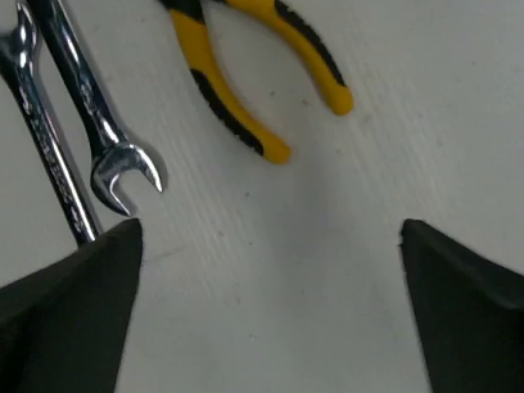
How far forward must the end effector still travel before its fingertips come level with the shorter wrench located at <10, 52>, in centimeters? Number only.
10.7
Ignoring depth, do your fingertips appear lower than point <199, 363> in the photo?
no
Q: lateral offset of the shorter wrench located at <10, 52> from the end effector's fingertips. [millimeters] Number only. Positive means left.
120
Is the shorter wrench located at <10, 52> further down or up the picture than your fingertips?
up
